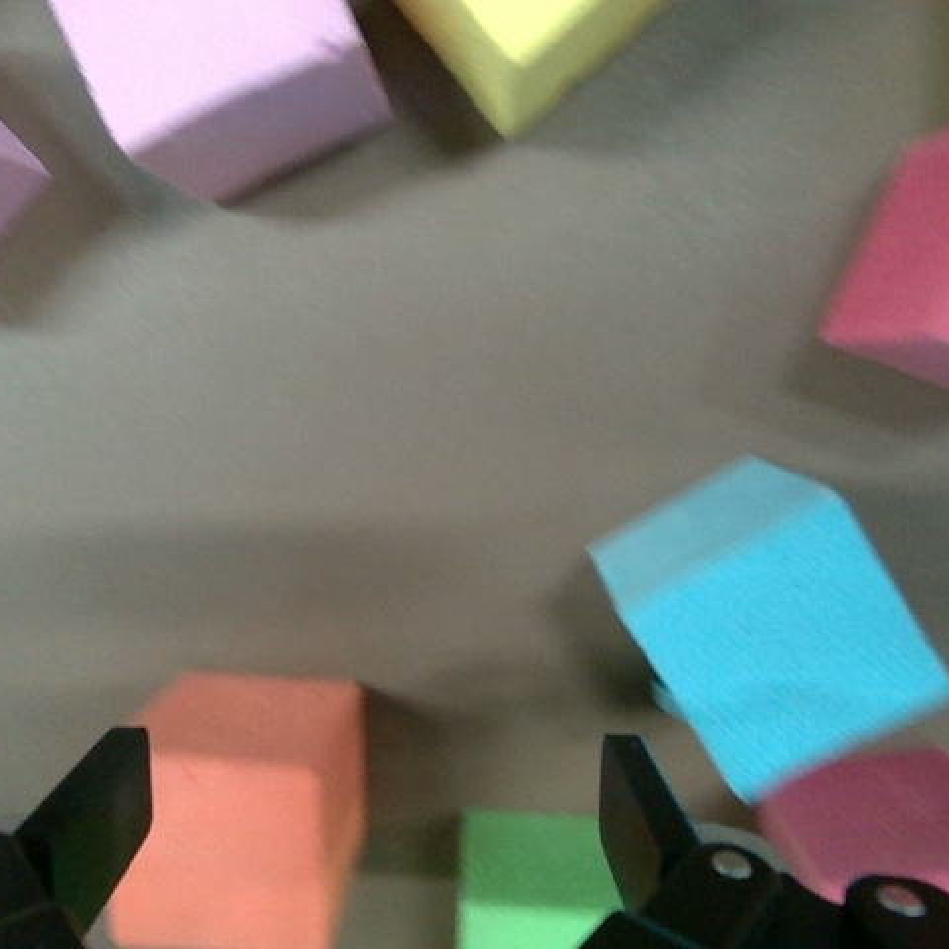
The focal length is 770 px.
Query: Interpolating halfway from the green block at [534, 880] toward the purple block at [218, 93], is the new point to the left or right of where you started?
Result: Left
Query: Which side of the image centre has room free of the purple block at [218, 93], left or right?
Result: Right
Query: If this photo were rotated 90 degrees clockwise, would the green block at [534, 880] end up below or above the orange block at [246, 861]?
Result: Below
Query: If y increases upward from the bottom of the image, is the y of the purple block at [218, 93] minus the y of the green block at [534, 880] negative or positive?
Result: Positive
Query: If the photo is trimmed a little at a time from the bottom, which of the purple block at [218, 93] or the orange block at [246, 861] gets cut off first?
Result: The orange block
